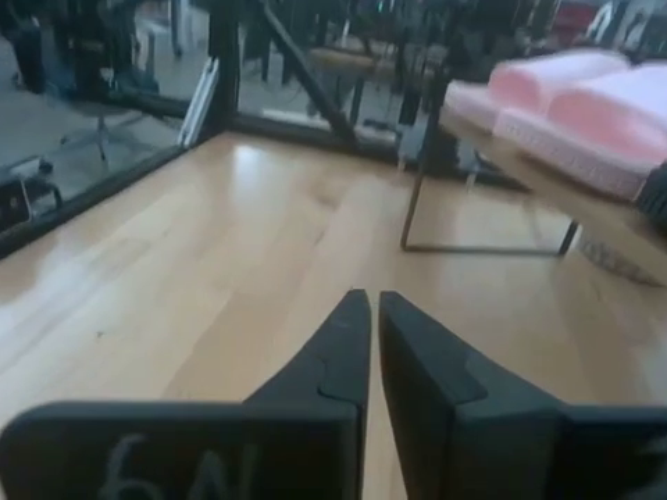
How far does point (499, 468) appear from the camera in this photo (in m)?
0.05

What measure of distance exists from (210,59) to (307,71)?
15.5 centimetres

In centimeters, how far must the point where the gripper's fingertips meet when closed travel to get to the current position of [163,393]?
20.2

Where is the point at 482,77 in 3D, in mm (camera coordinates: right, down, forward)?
(152, -176, 459)

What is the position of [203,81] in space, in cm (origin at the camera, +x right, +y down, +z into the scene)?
(-20.0, -26.0, 69.0)

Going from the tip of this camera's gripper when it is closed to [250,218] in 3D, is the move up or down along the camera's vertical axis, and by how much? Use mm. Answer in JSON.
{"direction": "up", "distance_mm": 52}

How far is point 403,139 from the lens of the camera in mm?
721

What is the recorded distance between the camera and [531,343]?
0.36 metres

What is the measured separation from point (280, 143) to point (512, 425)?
27.42 inches

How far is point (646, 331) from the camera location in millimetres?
400

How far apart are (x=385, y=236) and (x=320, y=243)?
77mm

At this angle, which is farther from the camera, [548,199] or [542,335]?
[542,335]

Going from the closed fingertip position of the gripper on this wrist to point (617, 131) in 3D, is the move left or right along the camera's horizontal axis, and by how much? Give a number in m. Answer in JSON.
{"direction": "right", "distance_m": 0.145}

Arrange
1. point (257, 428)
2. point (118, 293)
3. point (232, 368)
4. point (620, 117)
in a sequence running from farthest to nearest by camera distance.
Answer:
point (118, 293) → point (232, 368) → point (620, 117) → point (257, 428)

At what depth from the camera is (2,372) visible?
10.24 inches

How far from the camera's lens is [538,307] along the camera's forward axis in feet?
1.34

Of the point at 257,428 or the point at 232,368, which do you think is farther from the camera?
the point at 232,368

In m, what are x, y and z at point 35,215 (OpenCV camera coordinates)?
(-0.262, -0.030, 0.392)

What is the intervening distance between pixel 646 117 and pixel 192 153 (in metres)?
0.53

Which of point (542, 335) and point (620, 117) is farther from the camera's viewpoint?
point (542, 335)

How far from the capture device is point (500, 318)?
38.5 cm

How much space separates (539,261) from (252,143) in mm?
439

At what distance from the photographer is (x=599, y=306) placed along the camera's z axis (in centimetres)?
42.6

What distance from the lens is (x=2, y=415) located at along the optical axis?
236 millimetres

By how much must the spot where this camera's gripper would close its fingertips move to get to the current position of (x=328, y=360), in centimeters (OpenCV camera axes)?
(-1.0, -0.1, -3.8)

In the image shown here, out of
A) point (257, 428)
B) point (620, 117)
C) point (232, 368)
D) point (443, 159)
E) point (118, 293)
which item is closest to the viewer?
point (257, 428)
